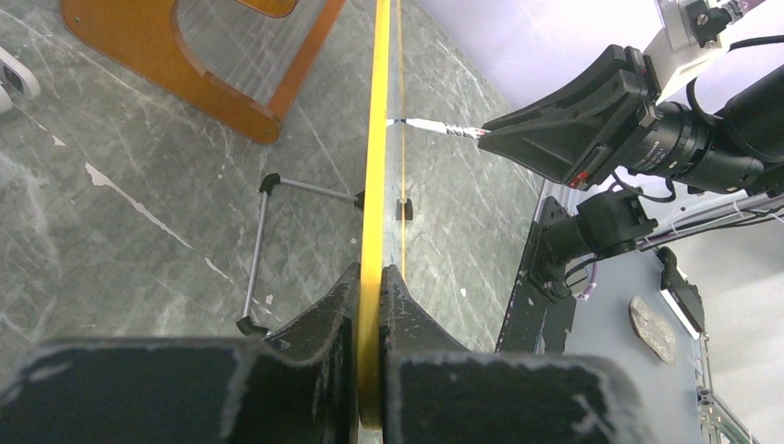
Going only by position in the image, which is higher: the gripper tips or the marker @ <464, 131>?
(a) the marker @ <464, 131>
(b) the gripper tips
(a) the marker @ <464, 131>
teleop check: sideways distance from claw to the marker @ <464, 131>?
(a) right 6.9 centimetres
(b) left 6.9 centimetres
(a) right 6.9 centimetres
